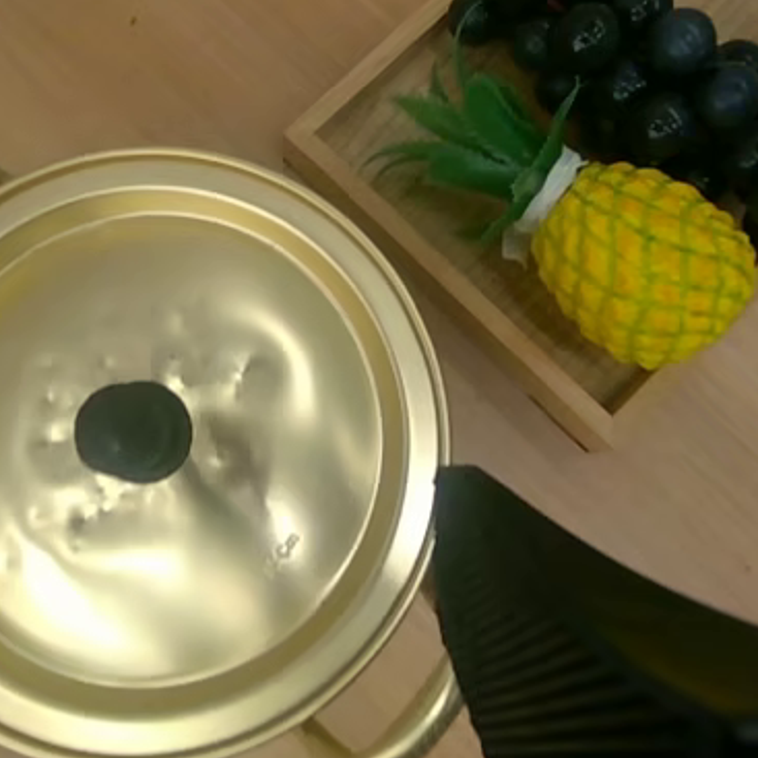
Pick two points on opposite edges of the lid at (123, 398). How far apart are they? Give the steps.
Actual size ≈ 17.0 cm
Opposite edges: (7, 186), (299, 721)
Size in the image = √((299 - 7)² + (721 - 186)²) = 609 px
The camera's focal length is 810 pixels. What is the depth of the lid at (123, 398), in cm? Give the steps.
Depth = focal length × actual size / size in the image = 810 × 17.0 / 609 = 22.6 cm
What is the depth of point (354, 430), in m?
0.23
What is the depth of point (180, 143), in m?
0.32
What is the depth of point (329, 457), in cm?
22.4
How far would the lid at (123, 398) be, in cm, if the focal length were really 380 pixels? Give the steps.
Depth = focal length × actual size / size in the image = 380 × 17.0 / 609 = 10.6 cm
